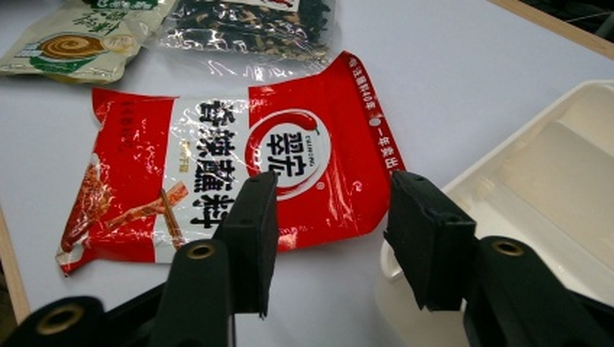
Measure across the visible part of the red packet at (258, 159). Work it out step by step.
Real span: about 20.2 cm
Edge pixels: (81, 186), (393, 139)
Span in pixels = sqrt((393 - 81)^2 + (186 - 139)^2) = 316 px
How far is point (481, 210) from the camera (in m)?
0.211
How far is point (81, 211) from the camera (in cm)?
19.0
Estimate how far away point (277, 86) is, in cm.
27.5
